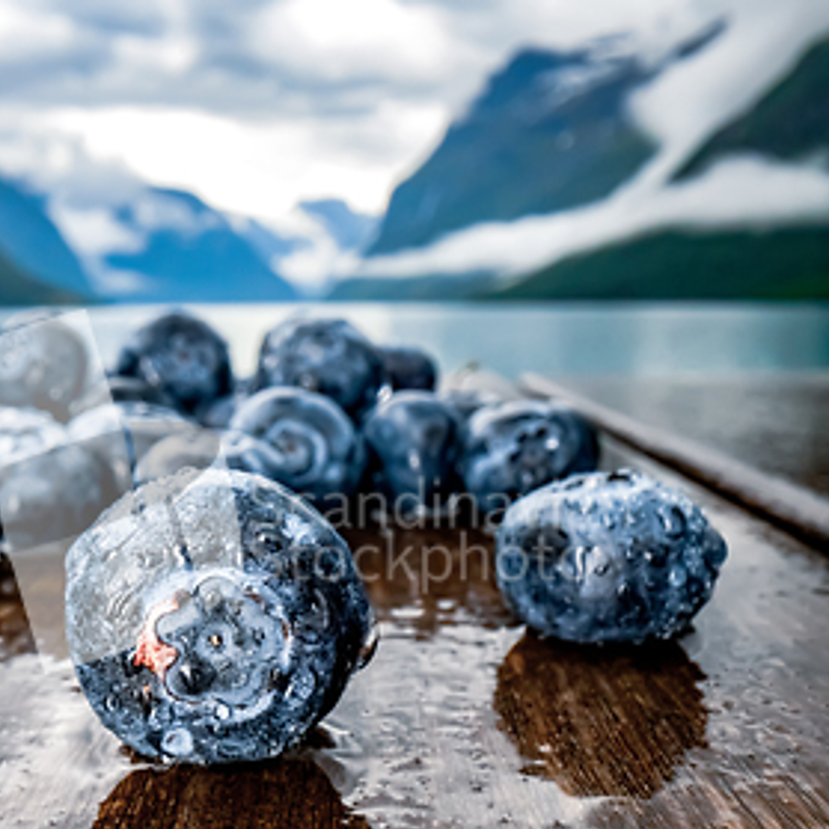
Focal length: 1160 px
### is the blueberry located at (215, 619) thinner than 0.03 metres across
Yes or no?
Yes

